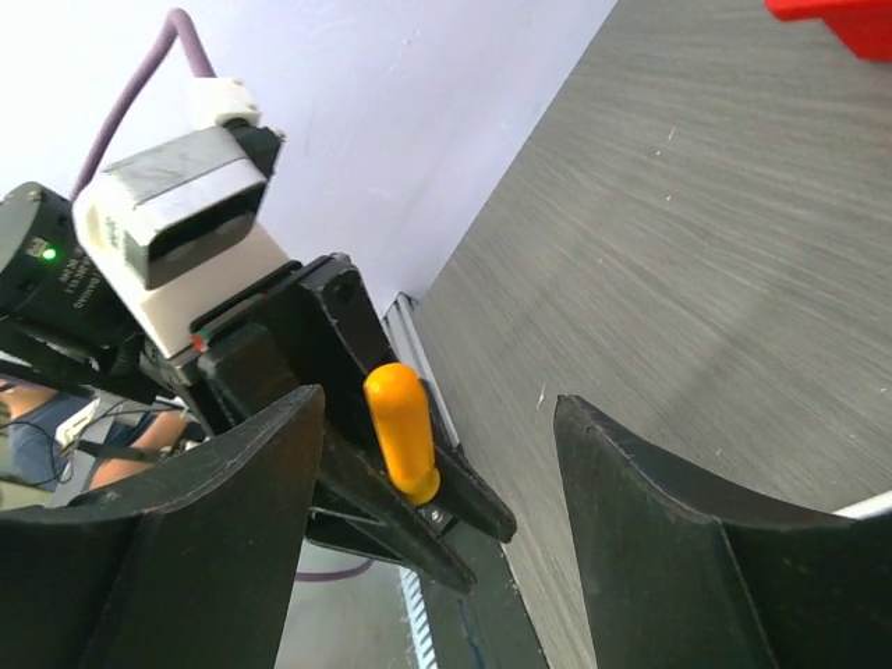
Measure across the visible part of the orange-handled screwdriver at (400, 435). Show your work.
True span: about 1.6 cm
Opposite edges: (380, 441), (431, 426)
Span in pixels = sqrt((431 - 380)^2 + (441 - 426)^2) = 53 px
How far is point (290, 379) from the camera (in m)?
0.186
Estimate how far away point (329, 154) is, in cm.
67.6
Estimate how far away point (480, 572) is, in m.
0.431
